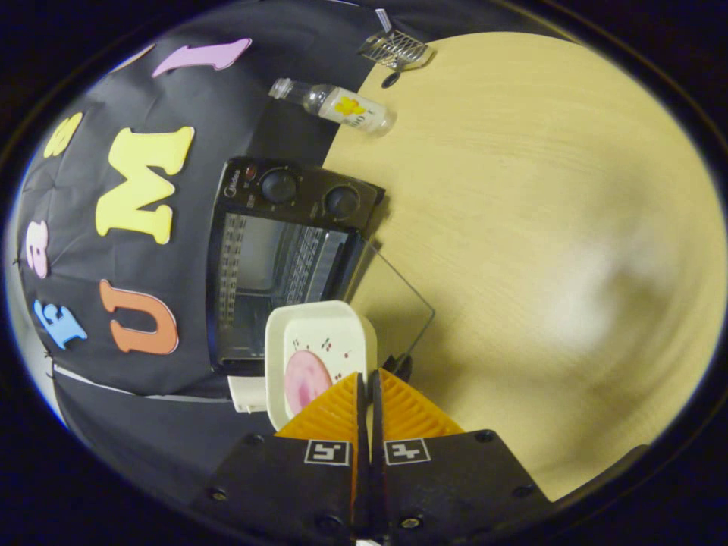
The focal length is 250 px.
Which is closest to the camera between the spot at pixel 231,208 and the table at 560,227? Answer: The table at 560,227.
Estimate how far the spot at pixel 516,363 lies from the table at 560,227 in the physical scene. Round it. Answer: 12 centimeters.
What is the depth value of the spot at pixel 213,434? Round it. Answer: 53 centimeters.
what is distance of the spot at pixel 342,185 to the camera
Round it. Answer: 25 centimeters.
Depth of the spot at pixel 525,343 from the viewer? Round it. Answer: 15 centimeters.
